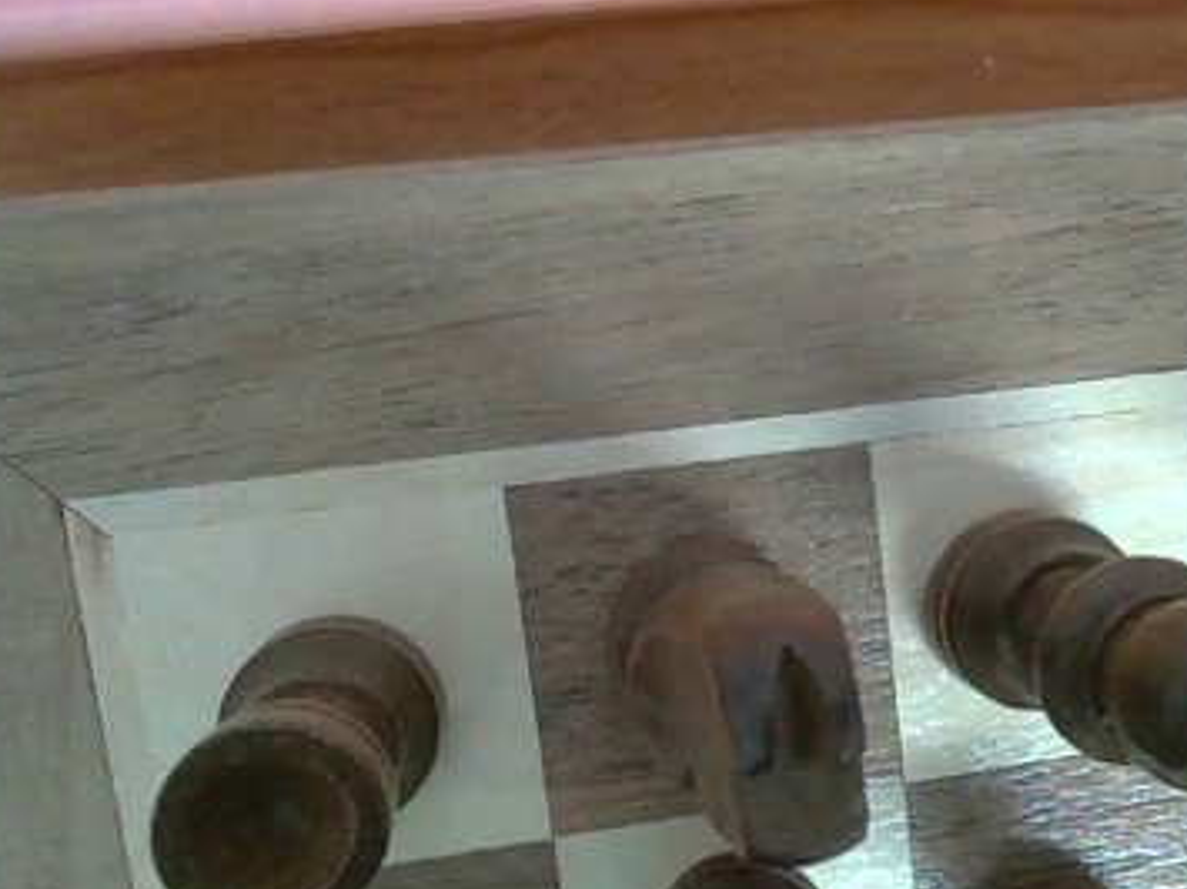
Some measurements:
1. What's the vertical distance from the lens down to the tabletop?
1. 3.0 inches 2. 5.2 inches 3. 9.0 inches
2
